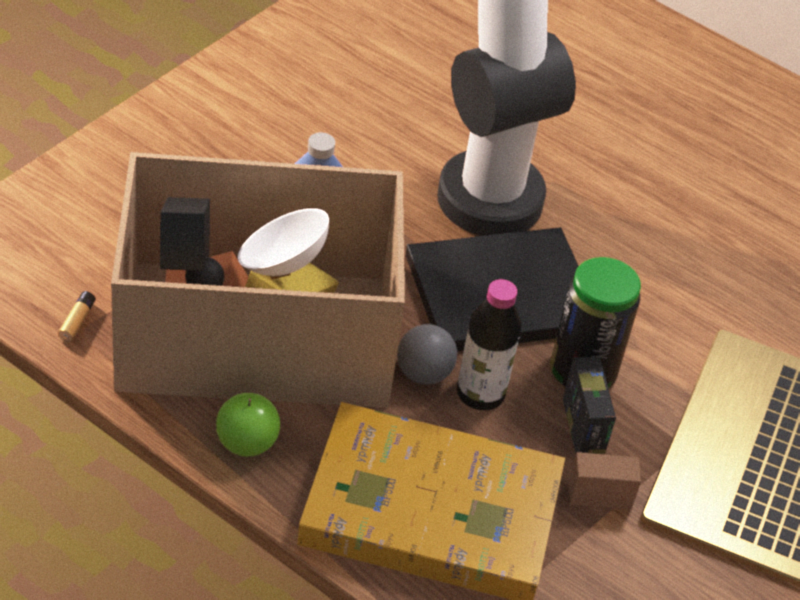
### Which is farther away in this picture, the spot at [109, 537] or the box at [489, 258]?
spot at [109, 537]

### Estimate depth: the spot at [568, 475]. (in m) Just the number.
1.85

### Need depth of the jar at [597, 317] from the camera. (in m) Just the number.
1.83

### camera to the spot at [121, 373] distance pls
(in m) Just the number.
1.84

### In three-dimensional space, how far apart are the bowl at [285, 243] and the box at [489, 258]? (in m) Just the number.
0.28

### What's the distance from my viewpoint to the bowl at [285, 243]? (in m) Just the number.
1.87

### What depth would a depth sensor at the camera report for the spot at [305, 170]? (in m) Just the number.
1.89

